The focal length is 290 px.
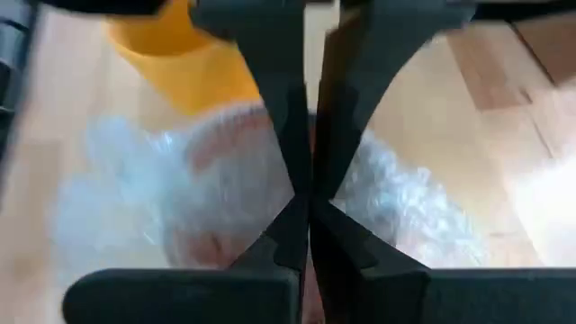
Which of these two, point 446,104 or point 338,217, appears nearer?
point 338,217

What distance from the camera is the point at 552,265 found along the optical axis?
0.192 meters

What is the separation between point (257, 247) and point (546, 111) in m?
0.277

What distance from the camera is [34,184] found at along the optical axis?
20.8cm

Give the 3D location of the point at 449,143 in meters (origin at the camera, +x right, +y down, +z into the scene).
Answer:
(0.123, -0.015, 0.221)

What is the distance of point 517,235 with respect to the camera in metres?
0.199

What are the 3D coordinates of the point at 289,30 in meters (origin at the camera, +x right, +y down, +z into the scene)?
(0.000, -0.034, 0.074)

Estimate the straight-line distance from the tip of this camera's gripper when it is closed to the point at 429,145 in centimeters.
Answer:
15.1

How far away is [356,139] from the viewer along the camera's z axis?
0.311ft

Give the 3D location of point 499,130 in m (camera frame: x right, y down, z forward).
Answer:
(0.165, -0.026, 0.225)

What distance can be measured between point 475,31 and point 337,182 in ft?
0.810

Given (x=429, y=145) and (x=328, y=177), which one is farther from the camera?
(x=429, y=145)

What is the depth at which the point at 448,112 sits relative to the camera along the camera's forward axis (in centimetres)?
22.9

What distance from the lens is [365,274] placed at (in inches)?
2.15

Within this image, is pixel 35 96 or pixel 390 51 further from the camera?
pixel 35 96

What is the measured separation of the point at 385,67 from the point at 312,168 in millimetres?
41

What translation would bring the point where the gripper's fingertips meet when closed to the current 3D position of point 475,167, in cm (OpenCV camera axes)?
(12.9, -1.5, 10.5)

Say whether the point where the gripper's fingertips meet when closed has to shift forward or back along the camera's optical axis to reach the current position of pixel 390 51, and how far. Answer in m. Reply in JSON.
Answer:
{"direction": "back", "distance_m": 0.029}

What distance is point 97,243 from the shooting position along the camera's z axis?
0.636 feet

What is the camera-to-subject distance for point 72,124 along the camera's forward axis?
22.5cm

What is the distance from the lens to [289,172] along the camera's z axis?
10.0 centimetres

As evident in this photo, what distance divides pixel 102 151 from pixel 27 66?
0.115 m

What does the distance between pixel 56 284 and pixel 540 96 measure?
15.04 inches

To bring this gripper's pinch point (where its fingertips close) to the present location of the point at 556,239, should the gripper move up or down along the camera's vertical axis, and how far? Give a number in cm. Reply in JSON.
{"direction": "down", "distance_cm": 3.4}

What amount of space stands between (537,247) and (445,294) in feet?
0.734
